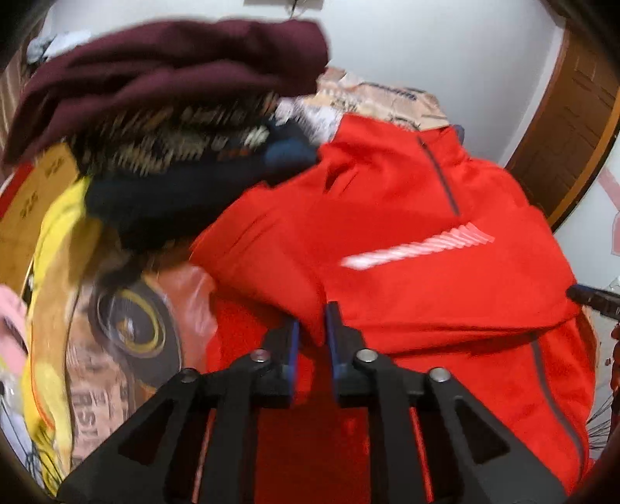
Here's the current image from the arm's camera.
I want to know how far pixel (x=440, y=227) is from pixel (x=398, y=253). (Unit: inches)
Close to 2.7 in.

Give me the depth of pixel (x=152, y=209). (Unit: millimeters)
Its depth is about 189 mm.

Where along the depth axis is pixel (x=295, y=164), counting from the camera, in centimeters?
About 21.1 cm.

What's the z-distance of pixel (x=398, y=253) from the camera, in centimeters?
It's 18.7 cm away.

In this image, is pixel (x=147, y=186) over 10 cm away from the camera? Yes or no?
yes

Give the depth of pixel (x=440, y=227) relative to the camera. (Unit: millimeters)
Approximately 214 mm.

